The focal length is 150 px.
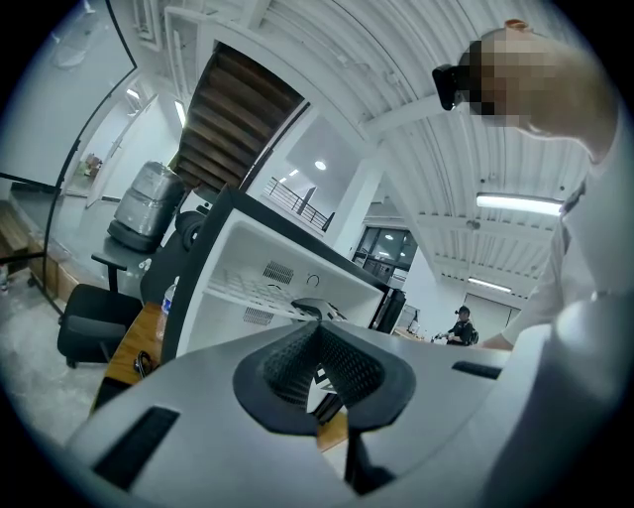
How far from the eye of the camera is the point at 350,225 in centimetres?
145.0

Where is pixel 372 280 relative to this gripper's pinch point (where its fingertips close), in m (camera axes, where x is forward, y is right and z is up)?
(0.220, 0.119, -0.014)

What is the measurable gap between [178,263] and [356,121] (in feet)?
6.175

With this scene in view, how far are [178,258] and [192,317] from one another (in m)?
0.551

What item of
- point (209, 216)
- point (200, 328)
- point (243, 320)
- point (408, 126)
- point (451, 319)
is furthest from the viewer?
point (451, 319)

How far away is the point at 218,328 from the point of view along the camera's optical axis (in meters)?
0.339

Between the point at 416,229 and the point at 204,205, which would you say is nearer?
the point at 204,205

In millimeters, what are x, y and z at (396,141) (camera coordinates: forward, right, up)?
(1436, 944, 1317)

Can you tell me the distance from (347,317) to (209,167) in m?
2.802

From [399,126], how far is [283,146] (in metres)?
1.272

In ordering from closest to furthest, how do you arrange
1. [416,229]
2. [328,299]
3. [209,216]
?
[209,216] → [328,299] → [416,229]

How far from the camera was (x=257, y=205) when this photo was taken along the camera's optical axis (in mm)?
171

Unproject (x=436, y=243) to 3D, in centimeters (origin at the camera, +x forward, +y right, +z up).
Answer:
(294.1, 274.3, 17.4)

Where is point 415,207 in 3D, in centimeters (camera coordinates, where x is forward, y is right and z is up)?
(227.7, 169.1, 75.1)

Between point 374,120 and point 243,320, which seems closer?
point 243,320

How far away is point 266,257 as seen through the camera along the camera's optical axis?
1.293 ft

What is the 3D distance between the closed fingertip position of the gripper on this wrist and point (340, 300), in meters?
0.346

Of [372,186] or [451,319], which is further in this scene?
[451,319]

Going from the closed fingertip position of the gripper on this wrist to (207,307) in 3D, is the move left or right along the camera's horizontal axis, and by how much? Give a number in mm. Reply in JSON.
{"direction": "left", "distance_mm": 282}

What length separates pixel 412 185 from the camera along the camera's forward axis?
6.372ft

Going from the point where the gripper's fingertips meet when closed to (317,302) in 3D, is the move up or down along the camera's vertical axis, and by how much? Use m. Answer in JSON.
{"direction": "down", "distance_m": 0.051}

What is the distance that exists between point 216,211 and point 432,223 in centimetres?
301.6

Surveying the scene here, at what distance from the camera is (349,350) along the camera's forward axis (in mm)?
75

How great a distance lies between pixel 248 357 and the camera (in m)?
0.060

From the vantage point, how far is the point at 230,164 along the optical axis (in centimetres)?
197.1

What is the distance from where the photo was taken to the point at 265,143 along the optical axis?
1760mm

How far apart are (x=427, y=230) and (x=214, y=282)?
355.8cm
